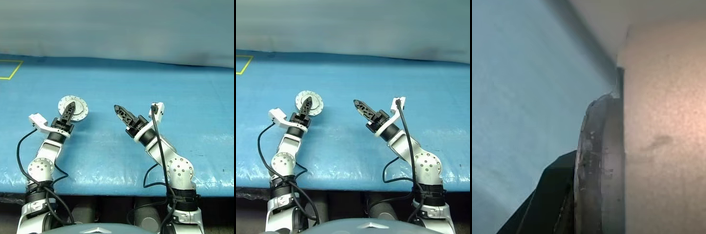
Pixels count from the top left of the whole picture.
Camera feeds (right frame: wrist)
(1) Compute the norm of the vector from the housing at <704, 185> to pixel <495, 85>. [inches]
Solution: 10.7 in
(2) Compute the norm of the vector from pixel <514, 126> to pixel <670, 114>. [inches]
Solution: 9.9 in
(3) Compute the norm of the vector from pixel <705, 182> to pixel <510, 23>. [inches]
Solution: 14.6 in
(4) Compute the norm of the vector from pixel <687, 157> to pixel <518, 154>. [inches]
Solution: 9.5 in
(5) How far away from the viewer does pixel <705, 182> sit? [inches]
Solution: 2.4 in
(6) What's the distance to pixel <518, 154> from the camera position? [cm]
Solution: 29.3 cm
